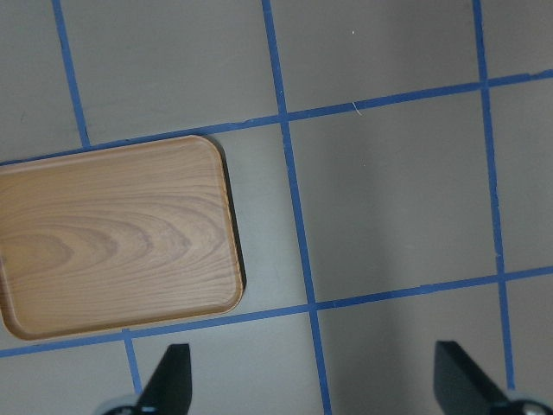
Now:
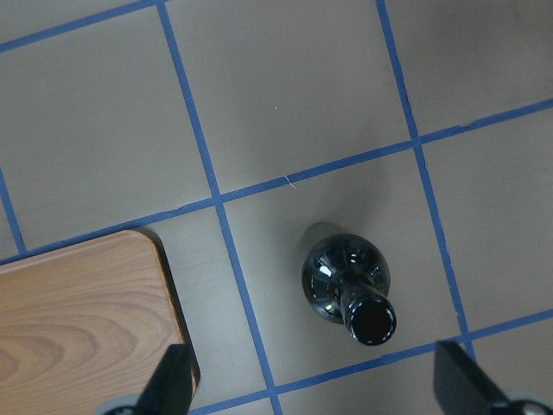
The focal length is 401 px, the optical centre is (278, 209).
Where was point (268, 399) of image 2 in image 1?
[307, 313]
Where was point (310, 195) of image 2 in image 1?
[374, 124]
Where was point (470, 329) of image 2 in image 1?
[506, 271]
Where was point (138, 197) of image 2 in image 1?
[207, 105]
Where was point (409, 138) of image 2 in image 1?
[477, 80]
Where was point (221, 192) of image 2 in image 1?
[288, 110]
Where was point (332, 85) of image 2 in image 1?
[411, 16]
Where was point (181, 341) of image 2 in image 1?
[233, 248]
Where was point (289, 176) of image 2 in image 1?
[356, 103]
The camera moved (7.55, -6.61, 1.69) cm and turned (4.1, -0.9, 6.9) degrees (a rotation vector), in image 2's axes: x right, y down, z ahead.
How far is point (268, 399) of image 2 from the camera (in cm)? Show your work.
Same point in image 1: (307, 313)
Lens distortion: small
Without the rotation = (307, 313) rotated by (-4.1, 0.9, -6.9) degrees = (328, 340)
Disparity in x = 328 − 268 = 60 px
Pixels from centre = 328 − 278 = 50 px
Depth = (focal length × move right − pixels from centre × move ahead) ÷ disparity = (401 × 7.55 − 50 × 1.69) ÷ 60 = (3027.55 − 84.5) ÷ 60 = 2943.05 ÷ 60 = 49.1 cm
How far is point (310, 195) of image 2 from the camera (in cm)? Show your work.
Same point in image 1: (374, 124)
Lens distortion: small
Without the rotation = (374, 124) rotated by (-4.1, 0.9, -6.9) degrees = (370, 142)
Disparity in x = 370 − 310 = 60 px
Pixels from centre = 370 − 278 = 92 px
Depth = (focal length × move right − pixels from centre × move ahead) ÷ disparity = (401 × 7.55 − 92 × 1.69) ÷ 60 = (3027.55 − 155.48) ÷ 60 = 2872.07 ÷ 60 = 47.9 cm
